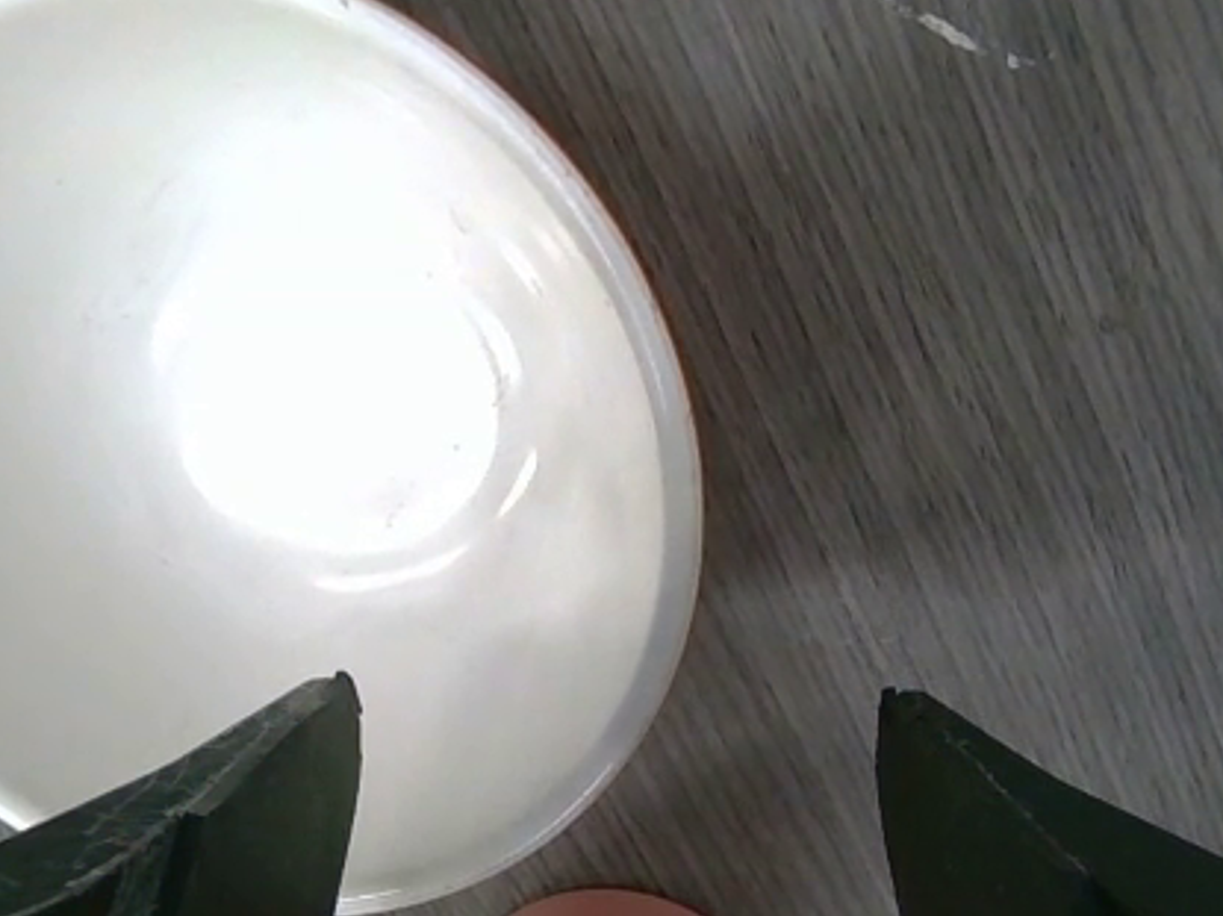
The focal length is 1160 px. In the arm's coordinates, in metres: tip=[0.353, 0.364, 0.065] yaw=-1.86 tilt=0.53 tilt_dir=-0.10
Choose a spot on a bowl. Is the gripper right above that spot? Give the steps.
Bowl: at (201, 360)
Spot straight below the gripper: (613, 712)
Gap right in the picture ≈ -0.068 m
Gap up in the picture ≈ 0.038 m
Picture right, in the arm's axes = (cos(yaw), sin(yaw)) = (cos(-1.86), sin(-1.86)) = (-0.285, -0.958)
Picture up, in the arm's axes = (-sin(yaw), cos(yaw)) = (0.958, -0.285)
Move = gap right × picture right + gap up × picture up = -0.068 × (-0.285, -0.958) + 0.038 × (0.958, -0.285) = (0.056, 0.054) m
Target = tip + move = (0.353, 0.364) + (0.056, 0.054) = (0.409, 0.418) m
Length of the move = √(0.056² + 0.054²) = 0.078 m
Lined up (within 0.02 m)? 0.078 ≥ 0.02, so no
